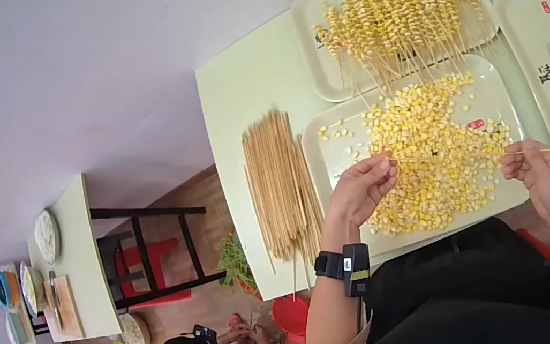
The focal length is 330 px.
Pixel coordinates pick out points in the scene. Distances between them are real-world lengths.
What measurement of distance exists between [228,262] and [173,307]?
74.6 cm

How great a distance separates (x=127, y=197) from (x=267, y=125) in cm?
88.5

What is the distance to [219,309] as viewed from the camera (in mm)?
1635

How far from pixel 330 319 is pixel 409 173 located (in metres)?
0.28

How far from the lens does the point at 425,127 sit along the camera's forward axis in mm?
516

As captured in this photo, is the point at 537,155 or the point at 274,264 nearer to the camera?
the point at 537,155

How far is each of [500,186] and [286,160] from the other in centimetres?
40.1

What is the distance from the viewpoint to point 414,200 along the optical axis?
520 mm

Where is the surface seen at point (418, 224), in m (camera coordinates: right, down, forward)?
(0.240, 0.092, 0.519)

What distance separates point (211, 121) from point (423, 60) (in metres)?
0.49

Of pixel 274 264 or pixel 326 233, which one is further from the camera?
pixel 274 264

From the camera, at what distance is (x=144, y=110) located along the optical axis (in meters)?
0.93

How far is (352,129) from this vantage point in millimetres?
597

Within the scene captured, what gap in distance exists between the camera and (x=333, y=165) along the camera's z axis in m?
0.61

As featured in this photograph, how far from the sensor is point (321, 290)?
0.42 metres

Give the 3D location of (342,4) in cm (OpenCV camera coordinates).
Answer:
(12.3, -34.7, 61.2)

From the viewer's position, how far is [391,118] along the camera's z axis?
0.56 metres

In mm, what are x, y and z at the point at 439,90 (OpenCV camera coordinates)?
(281, -143, 509)

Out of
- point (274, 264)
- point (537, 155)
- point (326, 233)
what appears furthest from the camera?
point (274, 264)

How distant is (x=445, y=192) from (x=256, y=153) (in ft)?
1.25

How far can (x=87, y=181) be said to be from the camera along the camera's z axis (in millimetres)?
1162

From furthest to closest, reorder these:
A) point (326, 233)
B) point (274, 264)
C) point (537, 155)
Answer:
point (274, 264) → point (326, 233) → point (537, 155)
